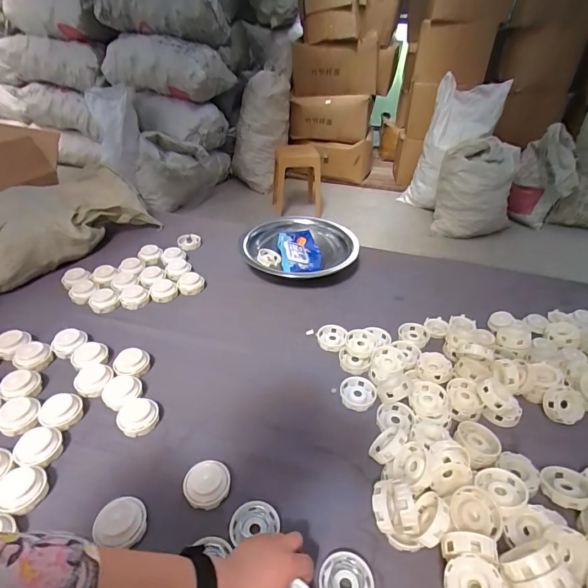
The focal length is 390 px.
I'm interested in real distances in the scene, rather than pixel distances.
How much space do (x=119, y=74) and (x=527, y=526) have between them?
95.04 inches

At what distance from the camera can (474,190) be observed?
2.28 metres

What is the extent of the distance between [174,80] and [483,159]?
1.78 m

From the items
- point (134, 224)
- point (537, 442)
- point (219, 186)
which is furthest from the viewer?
point (219, 186)

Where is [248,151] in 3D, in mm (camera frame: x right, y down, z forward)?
(-286, -892, 2430)

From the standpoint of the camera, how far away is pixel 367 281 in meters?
0.98

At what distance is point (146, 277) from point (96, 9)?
190.2cm

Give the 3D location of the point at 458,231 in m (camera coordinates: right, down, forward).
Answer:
(1.022, -0.385, 2.404)

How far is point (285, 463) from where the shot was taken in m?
0.57

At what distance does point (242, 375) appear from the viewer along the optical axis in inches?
27.82

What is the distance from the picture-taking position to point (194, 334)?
780 mm

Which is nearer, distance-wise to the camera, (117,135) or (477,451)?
(477,451)

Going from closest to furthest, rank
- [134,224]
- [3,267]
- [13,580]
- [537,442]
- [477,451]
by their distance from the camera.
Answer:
[13,580] < [477,451] < [537,442] < [3,267] < [134,224]

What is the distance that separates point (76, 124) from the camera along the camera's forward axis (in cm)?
237.1

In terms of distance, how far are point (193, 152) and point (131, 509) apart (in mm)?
1978

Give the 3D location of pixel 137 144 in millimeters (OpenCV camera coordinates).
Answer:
(-864, -825, 2132)

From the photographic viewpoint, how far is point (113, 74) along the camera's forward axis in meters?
2.04

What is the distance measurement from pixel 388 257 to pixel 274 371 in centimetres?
48.1

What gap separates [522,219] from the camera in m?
2.50

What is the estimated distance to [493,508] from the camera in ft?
1.55

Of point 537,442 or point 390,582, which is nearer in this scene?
point 390,582

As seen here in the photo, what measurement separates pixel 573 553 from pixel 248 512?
1.279ft

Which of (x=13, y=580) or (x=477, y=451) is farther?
(x=477, y=451)
